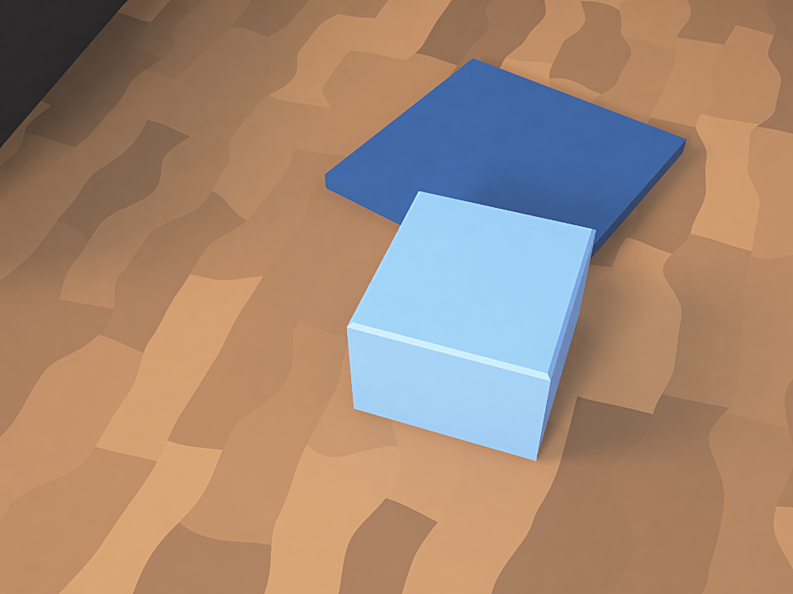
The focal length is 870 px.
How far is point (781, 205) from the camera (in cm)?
29.0
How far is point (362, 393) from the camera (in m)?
0.228
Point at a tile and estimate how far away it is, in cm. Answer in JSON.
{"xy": [510, 153], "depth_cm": 30.2}
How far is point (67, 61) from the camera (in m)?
0.353
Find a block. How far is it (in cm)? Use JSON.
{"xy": [470, 322], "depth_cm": 21.0}
